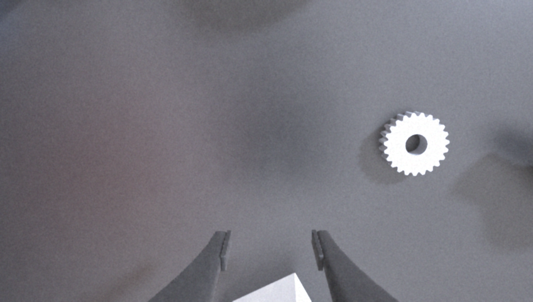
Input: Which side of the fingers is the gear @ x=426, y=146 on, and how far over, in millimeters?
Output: 70 right
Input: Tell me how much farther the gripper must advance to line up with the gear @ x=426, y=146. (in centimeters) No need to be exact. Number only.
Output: 3
